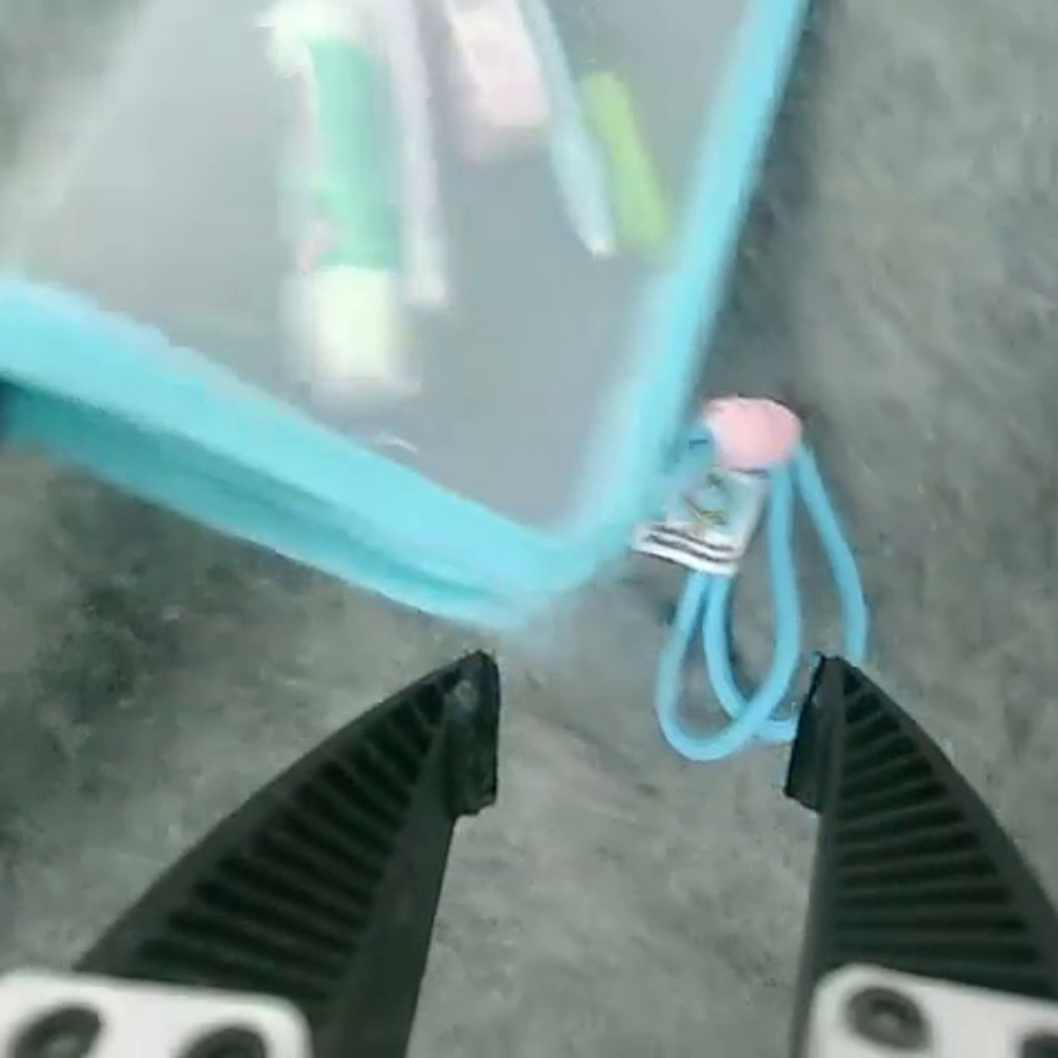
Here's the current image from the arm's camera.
Give me the depth of the pink bead. Tell me briefly. Relative to the camera, the pink bead sits at a depth of 26cm.
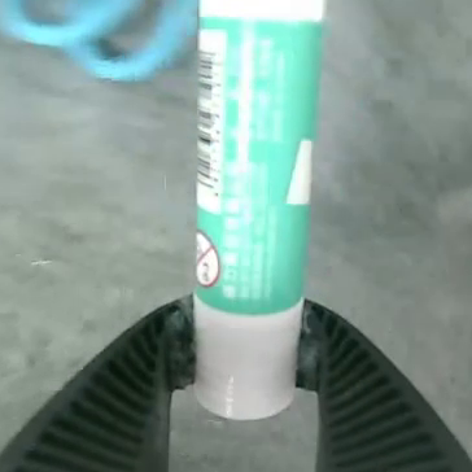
Give me the depth of the small label at pixel (259, 68). Tell me briefly. Relative to the camera, the small label at pixel (259, 68) sits at a depth of 10cm.
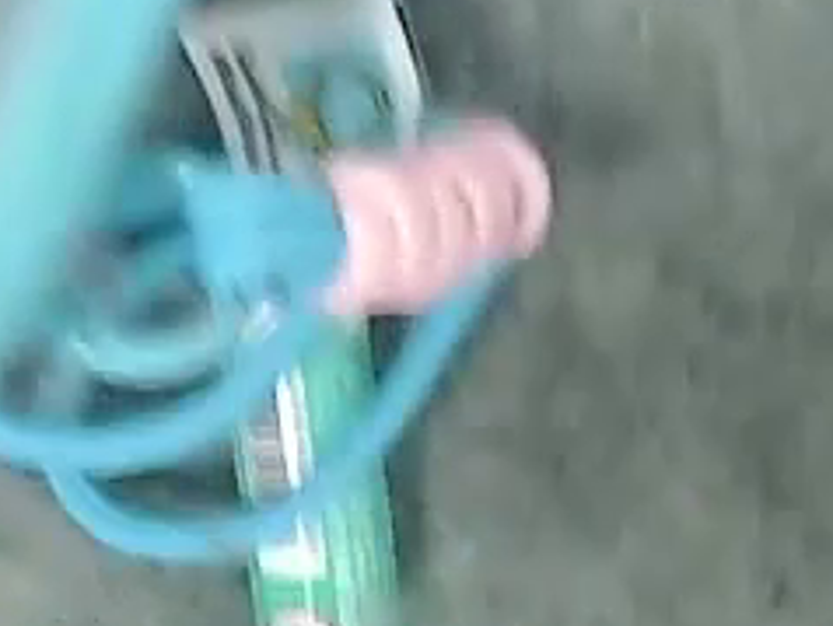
Give me the depth of the pink bead. Tell me briefly. Relative to the camera, the pink bead sits at a depth of 19cm.
